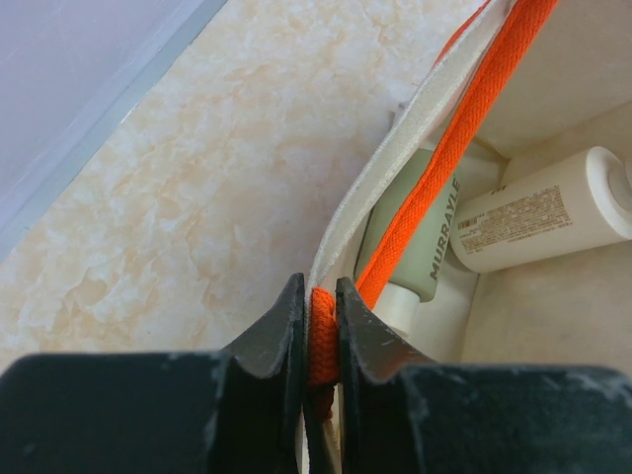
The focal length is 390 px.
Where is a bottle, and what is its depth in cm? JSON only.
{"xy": [571, 206], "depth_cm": 25.9}
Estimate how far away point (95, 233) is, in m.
0.35
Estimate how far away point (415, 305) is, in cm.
30.4
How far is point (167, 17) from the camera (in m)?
0.42
